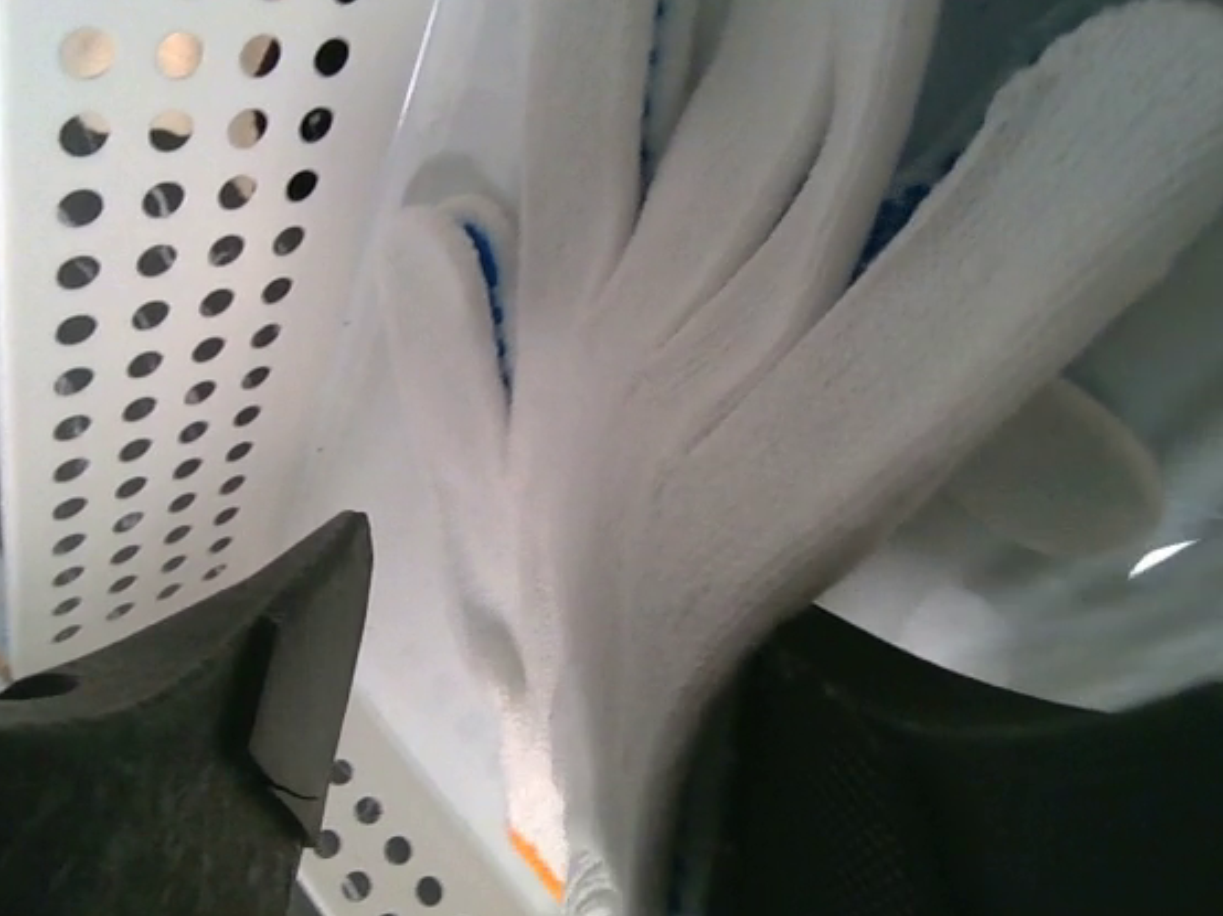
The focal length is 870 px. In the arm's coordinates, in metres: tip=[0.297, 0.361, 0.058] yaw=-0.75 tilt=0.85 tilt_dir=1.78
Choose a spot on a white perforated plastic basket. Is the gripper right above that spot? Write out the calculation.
White perforated plastic basket: at (199, 47)
Going straight down, the gripper lands at: (646, 462)
Error right in the picture ≈ -0.058 m
Error up in the picture ≈ 0.077 m
Picture right, in the arm's axes = (cos(yaw), sin(yaw)) = (cos(-0.75), sin(-0.75)) = (0.732, -0.682)
Picture up, in the arm's axes = (-sin(yaw), cos(yaw)) = (0.682, 0.732)
Move = error right · picture right + error up · picture up = -0.058 · (0.732, -0.682) + 0.077 · (0.682, 0.732) = (0.010, 0.096) m
New position = tip + move = (0.297, 0.361) + (0.010, 0.096) = (0.307, 0.457) m
Distance to move = √(0.010² + 0.096²) = 0.097 m
Lined up (within 0.02 m)? 0.097 ≥ 0.02, so no
